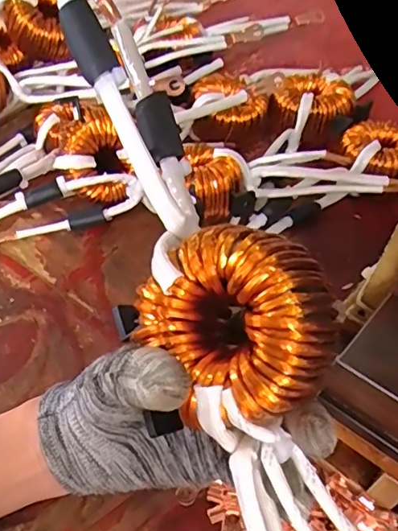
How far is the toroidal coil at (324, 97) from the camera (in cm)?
50.3
